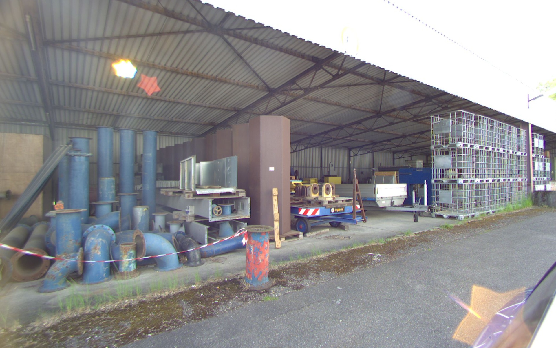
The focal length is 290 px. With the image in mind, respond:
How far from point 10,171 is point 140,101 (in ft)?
17.4

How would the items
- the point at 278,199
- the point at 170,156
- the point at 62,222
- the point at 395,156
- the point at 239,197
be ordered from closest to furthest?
the point at 62,222 < the point at 278,199 < the point at 239,197 < the point at 170,156 < the point at 395,156

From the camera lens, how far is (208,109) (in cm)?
1437

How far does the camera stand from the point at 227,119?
1541 centimetres

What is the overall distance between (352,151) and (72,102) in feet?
74.2

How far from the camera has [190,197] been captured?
5.54 meters

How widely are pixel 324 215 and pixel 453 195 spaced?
5.32m

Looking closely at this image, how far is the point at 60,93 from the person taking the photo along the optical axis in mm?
11275

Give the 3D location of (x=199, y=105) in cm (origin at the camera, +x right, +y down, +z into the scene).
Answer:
(-356, -297, 1374)

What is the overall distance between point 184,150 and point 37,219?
15.7ft

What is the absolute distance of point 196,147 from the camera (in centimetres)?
950

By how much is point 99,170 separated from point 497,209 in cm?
1295

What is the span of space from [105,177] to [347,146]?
2382 centimetres

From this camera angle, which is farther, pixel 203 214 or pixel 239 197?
pixel 239 197

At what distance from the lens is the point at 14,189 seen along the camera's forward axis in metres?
8.74

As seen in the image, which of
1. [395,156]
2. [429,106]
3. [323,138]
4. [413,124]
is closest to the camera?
[429,106]

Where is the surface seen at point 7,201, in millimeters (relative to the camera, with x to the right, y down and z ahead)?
(-8042, 906, 8648)

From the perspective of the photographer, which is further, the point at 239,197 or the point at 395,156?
the point at 395,156

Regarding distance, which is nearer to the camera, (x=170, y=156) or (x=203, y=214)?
(x=203, y=214)

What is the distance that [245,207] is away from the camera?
5872 mm

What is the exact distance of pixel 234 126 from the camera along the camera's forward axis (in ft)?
23.5

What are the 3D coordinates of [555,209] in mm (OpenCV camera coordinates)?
(11539, 1532, 11787)

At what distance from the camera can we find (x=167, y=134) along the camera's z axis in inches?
701
